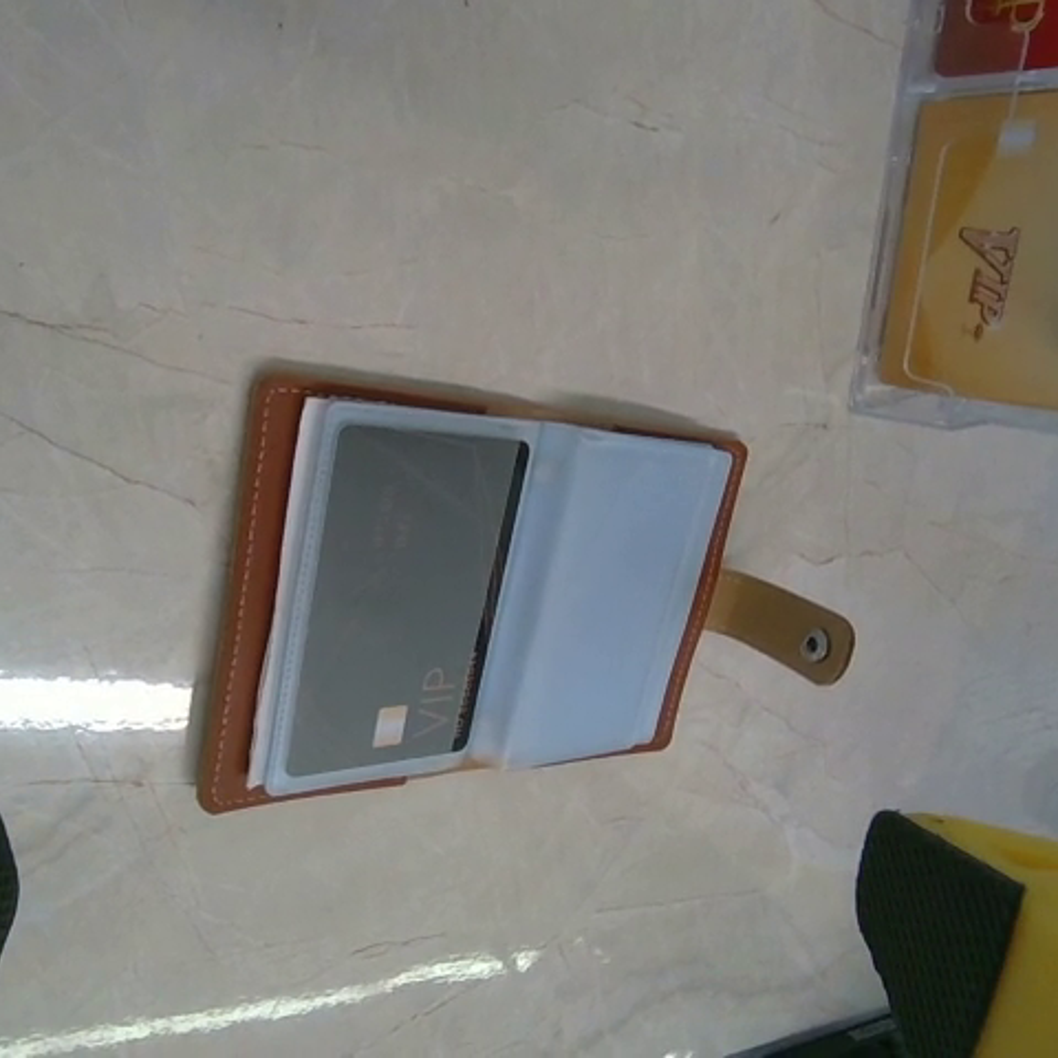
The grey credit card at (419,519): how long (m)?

0.085 meters.

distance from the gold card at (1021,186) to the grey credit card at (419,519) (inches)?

8.0 inches.

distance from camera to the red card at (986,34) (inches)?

9.6 inches.

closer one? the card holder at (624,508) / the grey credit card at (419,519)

The grey credit card.

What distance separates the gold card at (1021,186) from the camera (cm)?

24.7 centimeters.

